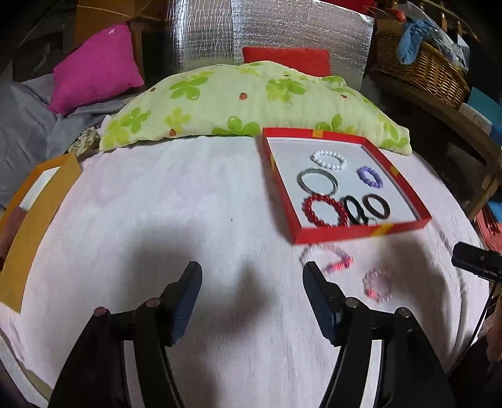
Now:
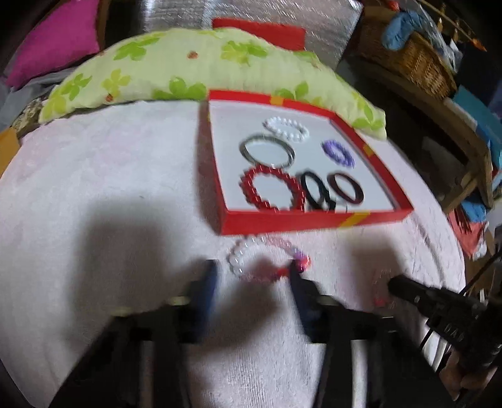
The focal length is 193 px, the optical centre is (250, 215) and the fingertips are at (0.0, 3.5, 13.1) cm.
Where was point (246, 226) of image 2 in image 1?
[311, 238]
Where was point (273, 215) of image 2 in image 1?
[328, 229]
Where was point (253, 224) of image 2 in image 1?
[315, 236]
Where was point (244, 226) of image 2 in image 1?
[309, 238]
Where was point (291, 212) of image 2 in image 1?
[339, 227]
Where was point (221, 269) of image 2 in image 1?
[296, 268]
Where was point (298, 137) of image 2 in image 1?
[338, 167]
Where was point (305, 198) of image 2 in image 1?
[347, 216]
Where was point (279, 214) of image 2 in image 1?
[331, 229]
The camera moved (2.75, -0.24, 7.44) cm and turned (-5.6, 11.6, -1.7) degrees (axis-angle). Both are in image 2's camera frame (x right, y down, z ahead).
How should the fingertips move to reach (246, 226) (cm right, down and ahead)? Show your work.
Same point in image 1: (311, 238)
Lens distortion: too large to triangulate
Estimated depth ~ 14.0 cm
Right of the camera = (x - centre x) * depth / focal length = (246 - 250) * 14.0 / 193 = -0.3 cm
Down from the camera = (y - centre y) * depth / focal length = (226 - 215) * 14.0 / 193 = 0.8 cm
Offset = (right, down, depth) - fingertips = (-0.3, 0.8, 14.0) - (0.0, 3.5, 13.1) = (-0.3, -2.7, 0.9) cm
Between the fingers? no
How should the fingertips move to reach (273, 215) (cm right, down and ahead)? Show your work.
Same point in image 1: (328, 229)
Lens distortion: too large to triangulate
Estimated depth ~ 13.3 cm
Right of the camera = (x - centre x) * depth / focal length = (273 - 250) * 13.3 / 193 = 1.6 cm
Down from the camera = (y - centre y) * depth / focal length = (215 - 215) * 13.3 / 193 = 0.0 cm
Offset = (right, down, depth) - fingertips = (1.6, 0.0, 13.3) - (0.0, 3.5, 13.1) = (1.6, -3.5, 0.2) cm
Between the fingers? no
